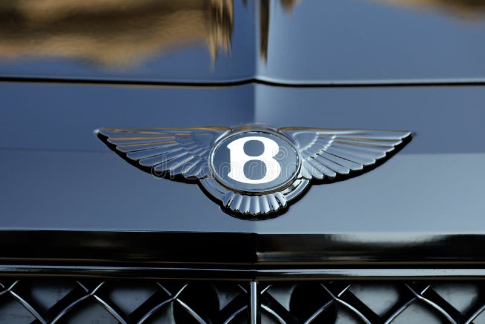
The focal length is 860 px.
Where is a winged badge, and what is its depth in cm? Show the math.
Pixel: (255, 161)
Endpoints: (95, 131), (403, 146)
Apparent span = sqrt((403 - 95)^2 + (146 - 131)^2) = 308 px
True span ≈ 21.7 cm
Distance from the camera = focal length * true span / apparent span = 860 * 21.7 / 308 = 60.6 cm
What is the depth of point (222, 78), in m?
0.66
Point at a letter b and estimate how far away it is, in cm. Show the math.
Pixel: (245, 158)
Endpoints: (230, 158), (277, 161)
Apparent span = sqrt((277 - 230)^2 + (161 - 158)^2) = 47 px
True span ≈ 3.3 cm
Distance from the camera = focal length * true span / apparent span = 860 * 3.3 / 47 = 60.4 cm
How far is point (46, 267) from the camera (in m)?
0.59
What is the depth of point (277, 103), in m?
0.63
